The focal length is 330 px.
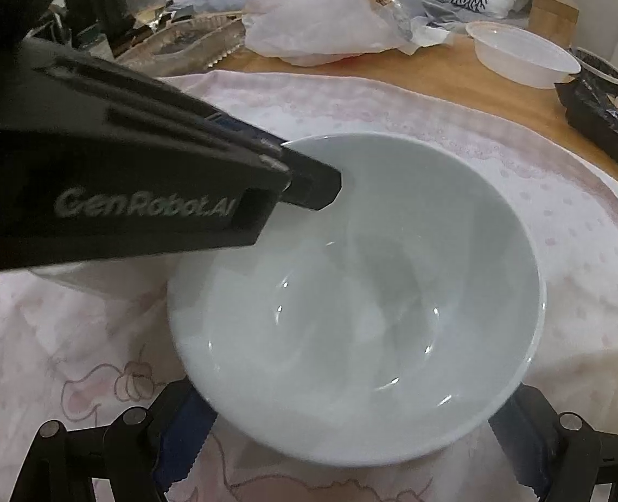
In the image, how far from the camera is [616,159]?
0.631ft

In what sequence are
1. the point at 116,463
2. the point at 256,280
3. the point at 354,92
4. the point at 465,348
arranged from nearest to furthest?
the point at 116,463 < the point at 465,348 < the point at 256,280 < the point at 354,92

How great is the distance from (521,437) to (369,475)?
6.2 centimetres

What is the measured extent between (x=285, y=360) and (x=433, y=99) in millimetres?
225

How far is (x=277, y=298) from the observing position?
0.449 ft

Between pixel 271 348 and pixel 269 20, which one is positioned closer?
pixel 271 348

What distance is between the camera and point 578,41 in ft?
2.858

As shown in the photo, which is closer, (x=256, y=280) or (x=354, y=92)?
(x=256, y=280)

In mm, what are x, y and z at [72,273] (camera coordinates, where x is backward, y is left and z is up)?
(-108, 94, -8)

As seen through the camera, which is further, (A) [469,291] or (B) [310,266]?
(B) [310,266]

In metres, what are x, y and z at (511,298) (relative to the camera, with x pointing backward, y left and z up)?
(-0.093, -0.065, -0.015)

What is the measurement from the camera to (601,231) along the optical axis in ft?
0.508

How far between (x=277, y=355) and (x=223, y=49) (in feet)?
1.156

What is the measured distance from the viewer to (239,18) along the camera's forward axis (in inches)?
12.89

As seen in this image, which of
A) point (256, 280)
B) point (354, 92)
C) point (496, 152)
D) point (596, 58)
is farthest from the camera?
point (596, 58)

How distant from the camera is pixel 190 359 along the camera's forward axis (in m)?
0.088

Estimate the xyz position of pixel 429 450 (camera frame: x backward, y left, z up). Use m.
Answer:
(-0.064, -0.027, -0.047)

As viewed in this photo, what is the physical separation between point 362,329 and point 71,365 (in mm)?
163

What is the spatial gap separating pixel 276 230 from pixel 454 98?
0.222 meters

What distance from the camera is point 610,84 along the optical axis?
0.677 meters

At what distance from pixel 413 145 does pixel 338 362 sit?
0.091m

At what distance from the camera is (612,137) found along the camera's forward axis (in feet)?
0.611

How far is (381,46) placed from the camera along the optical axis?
0.848ft
